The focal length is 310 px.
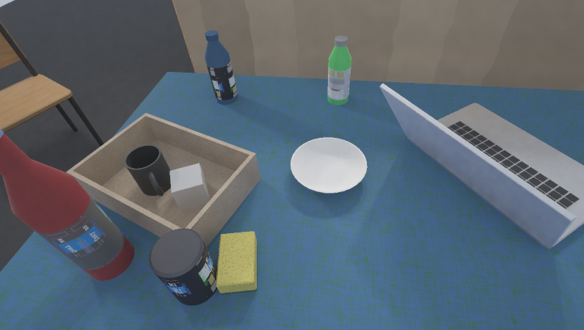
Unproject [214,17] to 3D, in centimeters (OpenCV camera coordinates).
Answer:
(-25.1, -47.8, 101.4)

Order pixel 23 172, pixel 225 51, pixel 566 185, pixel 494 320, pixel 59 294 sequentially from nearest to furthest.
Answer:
1. pixel 23 172
2. pixel 494 320
3. pixel 59 294
4. pixel 566 185
5. pixel 225 51

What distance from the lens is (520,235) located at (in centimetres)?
53.3

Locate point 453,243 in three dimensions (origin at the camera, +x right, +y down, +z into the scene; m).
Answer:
(0.273, 0.134, 0.530)

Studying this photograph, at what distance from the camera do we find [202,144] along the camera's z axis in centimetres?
66.2

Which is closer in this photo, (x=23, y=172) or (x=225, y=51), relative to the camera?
(x=23, y=172)

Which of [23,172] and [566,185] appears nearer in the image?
[23,172]

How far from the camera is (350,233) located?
1.821ft

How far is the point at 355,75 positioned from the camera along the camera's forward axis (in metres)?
1.07

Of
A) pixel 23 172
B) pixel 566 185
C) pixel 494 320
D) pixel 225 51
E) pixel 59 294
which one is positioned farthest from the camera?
pixel 225 51

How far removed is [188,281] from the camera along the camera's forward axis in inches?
16.77

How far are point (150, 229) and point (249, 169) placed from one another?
0.676ft

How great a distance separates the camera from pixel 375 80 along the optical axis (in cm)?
107.6

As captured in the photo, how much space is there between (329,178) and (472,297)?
30.9cm

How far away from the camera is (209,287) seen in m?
0.47

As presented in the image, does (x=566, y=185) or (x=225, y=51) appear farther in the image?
(x=225, y=51)

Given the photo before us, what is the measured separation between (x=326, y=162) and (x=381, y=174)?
0.381 ft

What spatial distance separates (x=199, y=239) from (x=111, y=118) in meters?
2.37

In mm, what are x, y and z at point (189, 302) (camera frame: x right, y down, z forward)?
(-154, 206, 472)

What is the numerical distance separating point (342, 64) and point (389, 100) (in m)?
0.20

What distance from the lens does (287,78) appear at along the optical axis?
0.92 metres

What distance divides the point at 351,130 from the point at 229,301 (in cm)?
45.7

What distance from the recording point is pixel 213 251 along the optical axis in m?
0.55
